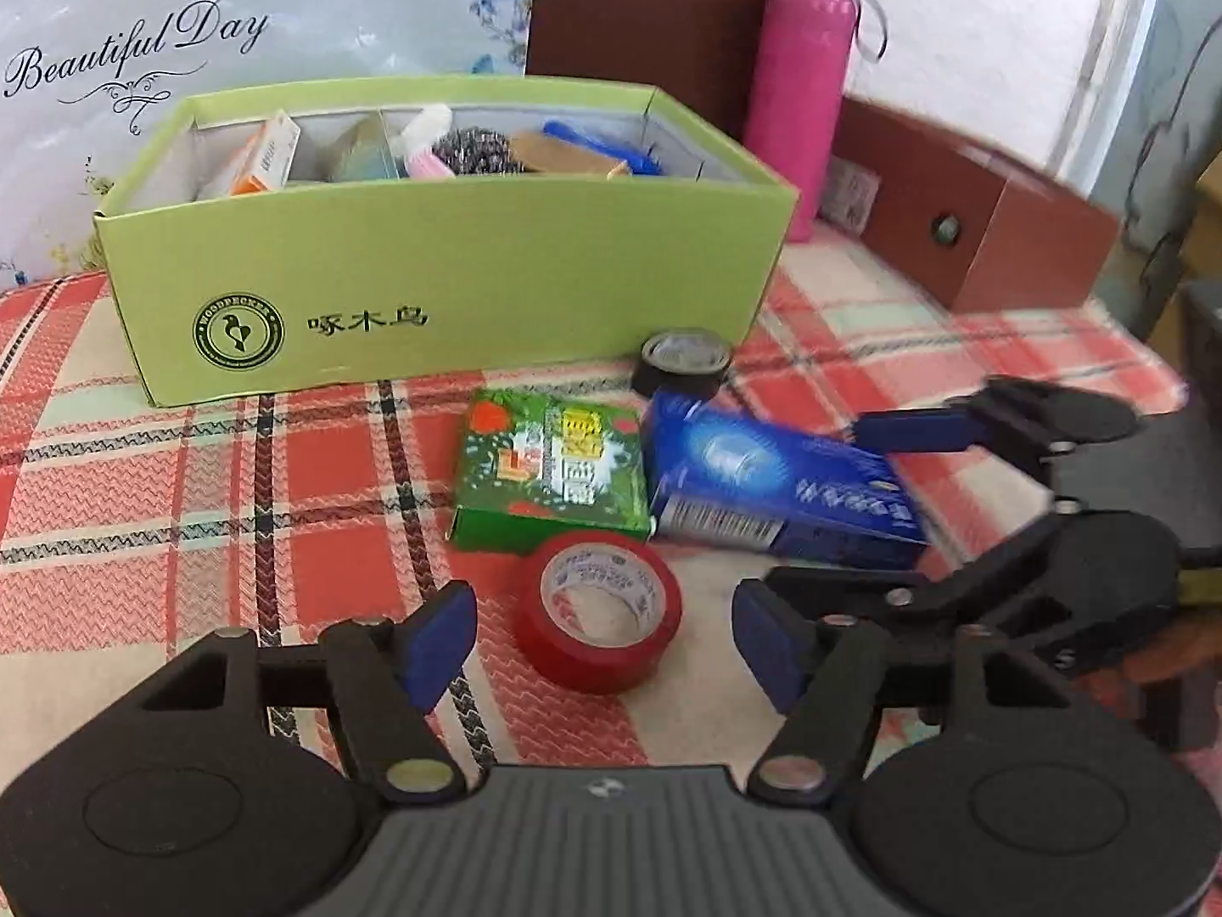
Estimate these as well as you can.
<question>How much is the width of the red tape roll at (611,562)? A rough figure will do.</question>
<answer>5 centimeters</answer>
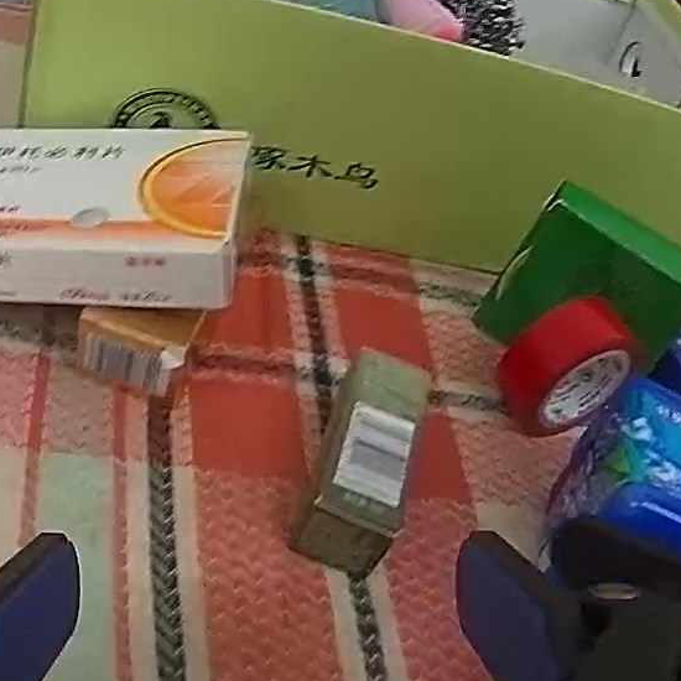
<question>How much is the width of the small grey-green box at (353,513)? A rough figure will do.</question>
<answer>2 centimeters</answer>
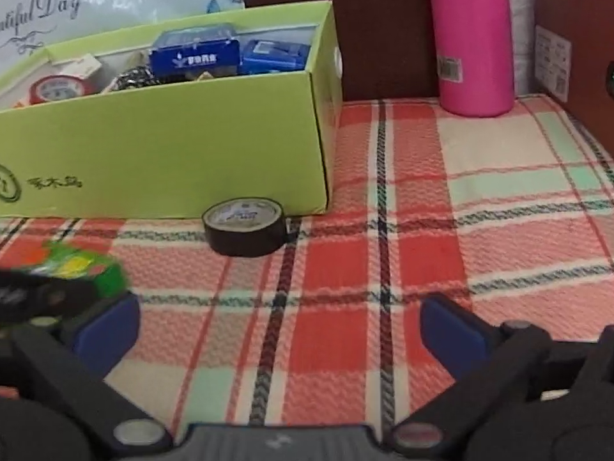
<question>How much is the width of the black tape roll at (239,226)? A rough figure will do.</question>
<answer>4 centimeters</answer>
